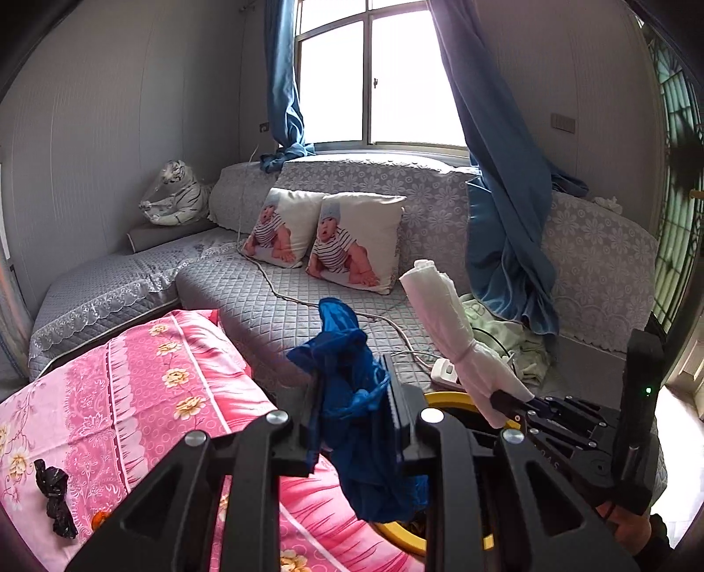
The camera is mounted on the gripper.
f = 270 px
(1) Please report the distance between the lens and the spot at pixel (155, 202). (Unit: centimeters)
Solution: 149.5 centimeters
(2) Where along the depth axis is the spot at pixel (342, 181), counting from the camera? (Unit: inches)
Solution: 47.9 inches
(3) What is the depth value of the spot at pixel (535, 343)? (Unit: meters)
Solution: 0.614 meters
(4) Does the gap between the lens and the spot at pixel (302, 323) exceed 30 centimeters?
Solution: Yes
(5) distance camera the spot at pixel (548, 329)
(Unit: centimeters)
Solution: 58.2 centimeters
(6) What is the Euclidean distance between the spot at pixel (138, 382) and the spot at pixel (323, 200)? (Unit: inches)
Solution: 40.7 inches
